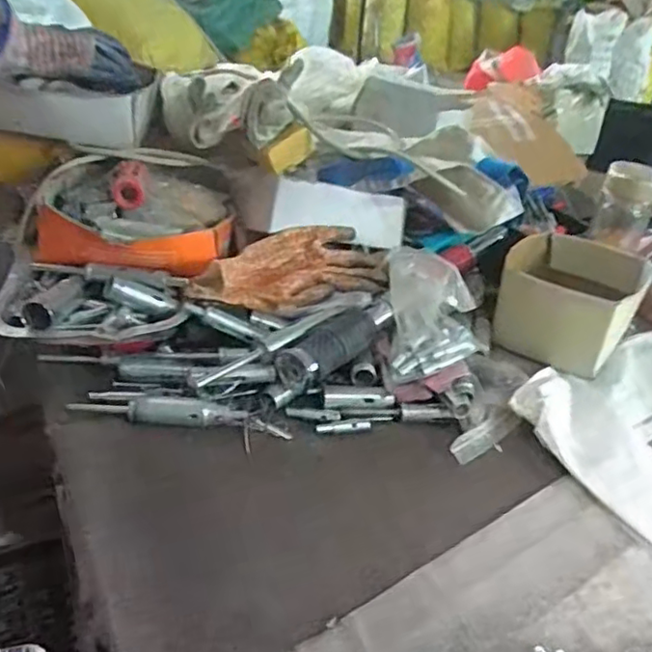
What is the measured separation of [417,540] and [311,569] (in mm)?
89

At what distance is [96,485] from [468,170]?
1.605 feet

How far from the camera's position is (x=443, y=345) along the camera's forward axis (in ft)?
1.99

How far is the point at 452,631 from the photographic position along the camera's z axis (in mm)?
415

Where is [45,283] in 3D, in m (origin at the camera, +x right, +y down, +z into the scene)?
(-0.271, -0.041, 0.600)

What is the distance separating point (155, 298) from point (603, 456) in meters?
0.44

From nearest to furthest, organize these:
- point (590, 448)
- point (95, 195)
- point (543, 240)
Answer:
point (590, 448), point (95, 195), point (543, 240)

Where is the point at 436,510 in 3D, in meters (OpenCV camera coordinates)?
(0.092, 0.154, 0.510)

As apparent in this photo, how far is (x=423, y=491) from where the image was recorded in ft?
1.74

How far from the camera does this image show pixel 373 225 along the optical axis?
2.390 ft

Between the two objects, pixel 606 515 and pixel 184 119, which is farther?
pixel 184 119

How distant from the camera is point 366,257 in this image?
0.67 m

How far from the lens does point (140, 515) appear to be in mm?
466

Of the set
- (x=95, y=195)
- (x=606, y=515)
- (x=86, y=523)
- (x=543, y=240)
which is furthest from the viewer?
(x=543, y=240)

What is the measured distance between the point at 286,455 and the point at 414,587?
156mm

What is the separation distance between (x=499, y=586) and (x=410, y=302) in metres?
0.29

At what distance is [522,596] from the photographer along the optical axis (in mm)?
443

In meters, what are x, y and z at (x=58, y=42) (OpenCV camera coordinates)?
(-0.271, -0.287, 0.631)

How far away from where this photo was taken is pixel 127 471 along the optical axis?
1.619 ft

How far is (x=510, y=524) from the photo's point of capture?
500 millimetres

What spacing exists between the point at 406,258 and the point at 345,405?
0.17m

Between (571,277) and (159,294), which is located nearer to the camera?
(159,294)

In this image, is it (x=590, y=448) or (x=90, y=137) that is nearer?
(x=590, y=448)
